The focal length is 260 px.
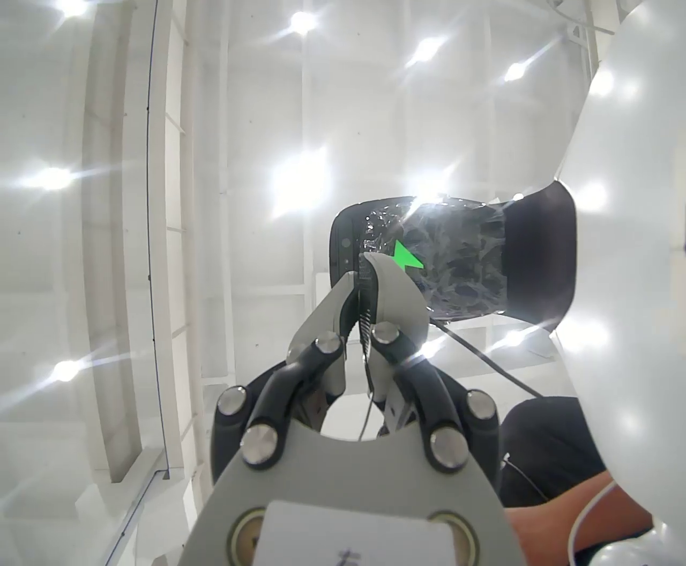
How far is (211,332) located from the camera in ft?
20.034

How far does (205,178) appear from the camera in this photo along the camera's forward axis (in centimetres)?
525.7

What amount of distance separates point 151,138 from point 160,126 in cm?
26.0

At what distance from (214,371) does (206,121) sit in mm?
5745

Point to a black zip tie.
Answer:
(366, 315)

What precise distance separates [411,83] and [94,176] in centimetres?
635.6

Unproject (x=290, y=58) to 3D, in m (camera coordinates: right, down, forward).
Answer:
(-1.274, -4.153, 4.849)

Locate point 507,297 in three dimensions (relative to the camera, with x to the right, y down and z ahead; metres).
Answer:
(0.146, 0.027, 0.243)

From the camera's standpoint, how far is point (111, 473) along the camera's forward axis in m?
4.302

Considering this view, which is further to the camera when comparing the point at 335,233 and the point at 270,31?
the point at 270,31

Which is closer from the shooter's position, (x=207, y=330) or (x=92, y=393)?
(x=92, y=393)

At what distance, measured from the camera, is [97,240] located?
437.4 cm

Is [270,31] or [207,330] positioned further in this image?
[207,330]

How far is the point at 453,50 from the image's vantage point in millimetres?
5113

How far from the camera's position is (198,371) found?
596.3 centimetres

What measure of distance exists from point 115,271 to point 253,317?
2.944 metres

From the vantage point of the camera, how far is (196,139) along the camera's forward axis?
5034 mm

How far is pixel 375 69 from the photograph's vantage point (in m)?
5.032
